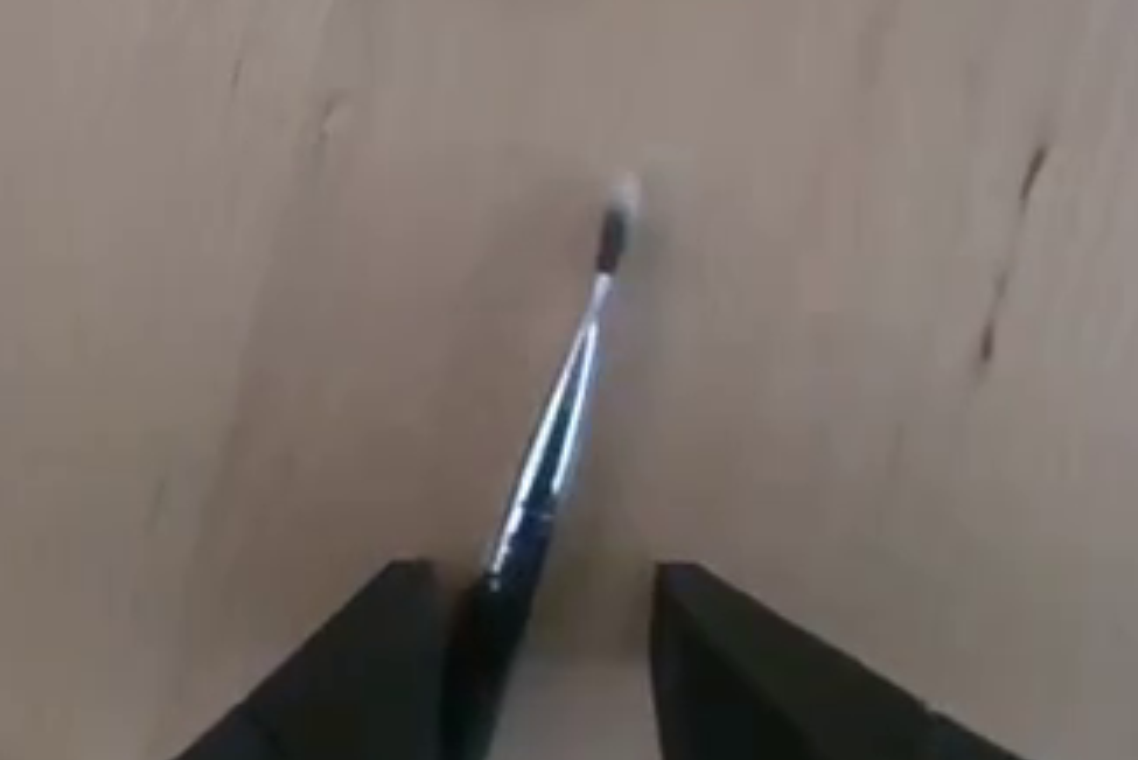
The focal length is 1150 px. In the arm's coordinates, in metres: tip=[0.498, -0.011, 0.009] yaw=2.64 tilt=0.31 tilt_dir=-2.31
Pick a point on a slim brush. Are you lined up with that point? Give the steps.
Slim brush: at (540, 474)
Going straight down, the gripper lands at: (530, 628)
Gap right in the picture ≈ -0.001 m
Gap up in the picture ≈ 0.016 m
Picture right, in the arm's axes = (cos(yaw), sin(yaw)) = (cos(2.64), sin(2.64)) = (-0.877, 0.481)
Picture up, in the arm's axes = (-sin(yaw), cos(yaw)) = (-0.481, -0.877)
Move = gap right · picture right + gap up · picture up = -0.001 · (-0.877, 0.481) + 0.016 · (-0.481, -0.877) = (-0.007, -0.015) m
Goal = tip + move = (0.498, -0.011) + (-0.007, -0.015) = (0.491, -0.026) m
Distance to move = √((-0.007)² + (-0.015)²) = 0.017 m
Lined up (within 0.02 m)? 0.017 < 0.02, so yes
